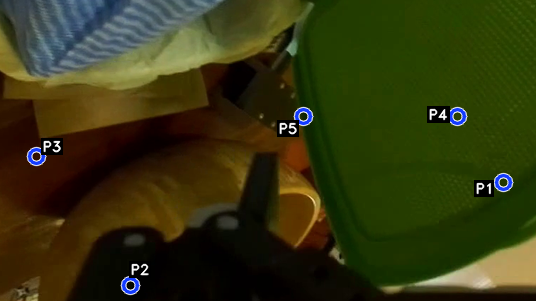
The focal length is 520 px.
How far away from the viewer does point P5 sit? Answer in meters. Roughly 0.368 m
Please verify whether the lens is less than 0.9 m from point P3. Yes
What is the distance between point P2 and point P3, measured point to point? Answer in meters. Roughly 0.381 m
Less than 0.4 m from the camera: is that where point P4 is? Yes
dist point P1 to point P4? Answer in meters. Roughly 0.041 m
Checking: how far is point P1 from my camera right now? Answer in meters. Roughly 0.244 m
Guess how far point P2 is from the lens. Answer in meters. Roughly 0.098 m
